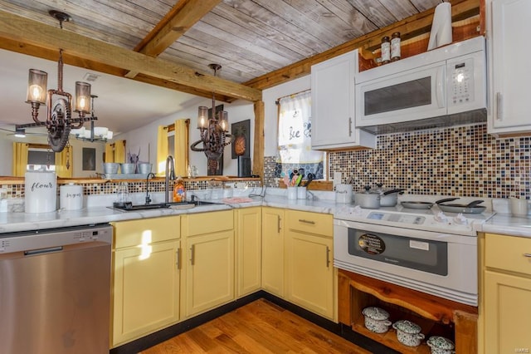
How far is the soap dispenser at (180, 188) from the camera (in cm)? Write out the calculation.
Endpoints: (179, 177), (179, 202)
Physical size ≈ 22.6 cm
Apparent size = 202 - 177 = 25 px
Focal length ≈ 260 px
Depth = focal length · physical size / apparent size = 260 · 22.6 / 25 = 235.0 cm
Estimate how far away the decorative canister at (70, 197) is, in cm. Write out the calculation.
Endpoints: (71, 183), (71, 210)
Physical size ≈ 18.6 cm
Apparent size = 210 - 183 = 27 px
Depth = focal length · physical size / apparent size = 260 · 18.6 / 27 = 179.1 cm
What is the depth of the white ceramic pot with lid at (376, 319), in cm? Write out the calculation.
Endpoints: (364, 322), (391, 322)
Physical size ≈ 18.8 cm
Apparent size = 391 - 364 = 27 px
Depth = focal length · physical size / apparent size = 260 · 18.8 / 27 = 181.0 cm
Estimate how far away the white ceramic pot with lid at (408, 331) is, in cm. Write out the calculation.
Endpoints: (396, 335), (424, 335)
Physical size ≈ 17.7 cm
Apparent size = 424 - 396 = 28 px
Depth = focal length · physical size / apparent size = 260 · 17.7 / 28 = 164.4 cm
